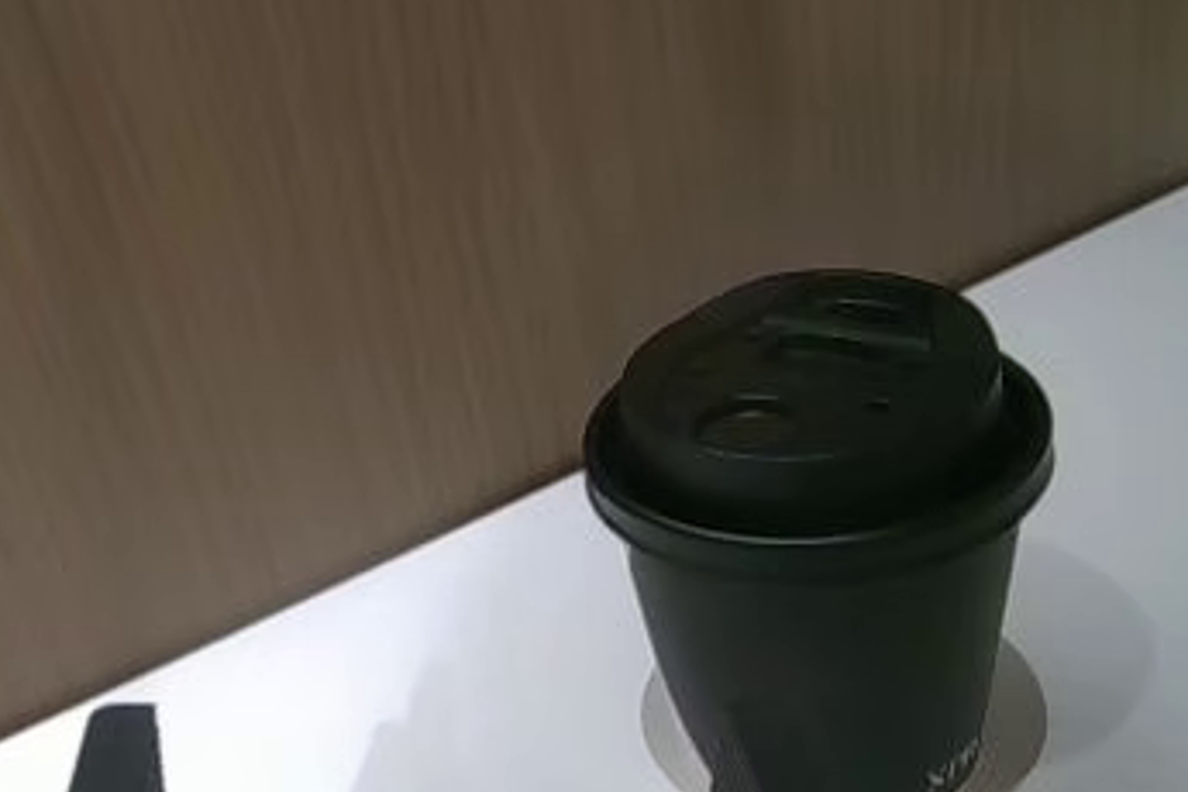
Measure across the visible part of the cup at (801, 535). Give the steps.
Actual span ~ 8.4 cm
Edge pixels: (587, 480), (1008, 588)
Span in pixels = sqrt((1008 - 587)**2 + (588 - 480)**2) = 435 px
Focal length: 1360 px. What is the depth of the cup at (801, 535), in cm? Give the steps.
Depth = focal length * actual span / span in pixels = 1360 * 8.4 / 435 = 26.3 cm
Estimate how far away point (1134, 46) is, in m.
0.514
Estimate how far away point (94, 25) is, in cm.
33.9
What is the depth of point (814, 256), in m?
0.478
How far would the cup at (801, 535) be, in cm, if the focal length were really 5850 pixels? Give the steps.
Depth = focal length * actual span / span in pixels = 5850 * 8.4 / 435 = 113.0 cm
